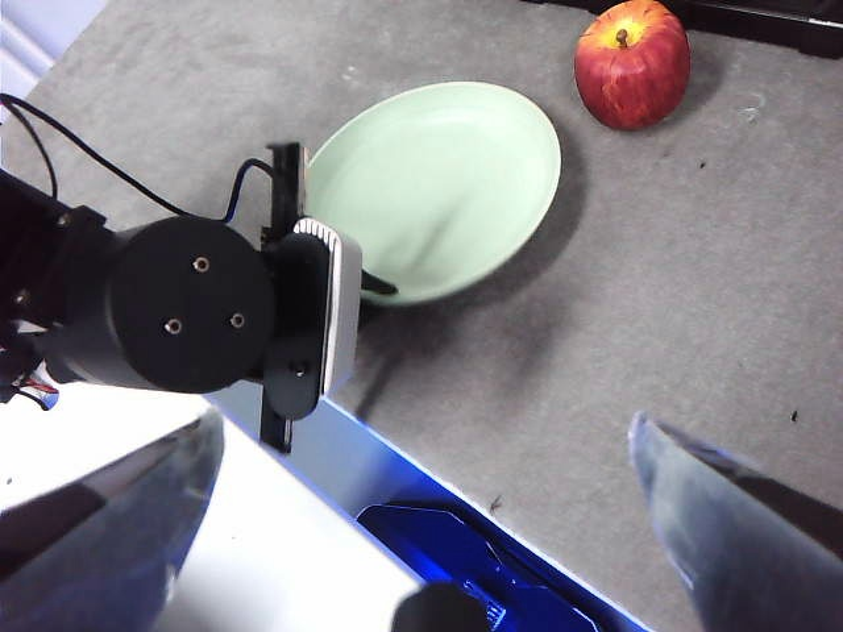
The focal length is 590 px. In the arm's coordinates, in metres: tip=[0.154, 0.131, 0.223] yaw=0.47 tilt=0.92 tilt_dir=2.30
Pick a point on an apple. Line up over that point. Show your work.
Apple: pixel (632, 63)
Spot straight below the gripper: (557, 553)
Gap right in the picture ≈ 0.078 m
Gap up in the picture ≈ 0.260 m
Picture right, in the arm's axes = (cos(yaw), sin(yaw)) = (cos(0.47), sin(0.47)) = (0.892, 0.453)
Picture up, in the arm's axes = (-sin(yaw), cos(yaw)) = (-0.453, 0.892)
Move = gap right * picture right + gap up * picture up = 0.078 * (0.892, 0.453) + 0.260 * (-0.453, 0.892) = (-0.048, 0.267) m
Target = tip + move = (0.154, 0.131) + (-0.048, 0.267) = (0.106, 0.398) m
Distance to move = sqrt((-0.048)^2 + 0.267^2) = 0.271 m
Lined up before the move (within 0.02 m)? 0.271 >= 0.02, so no
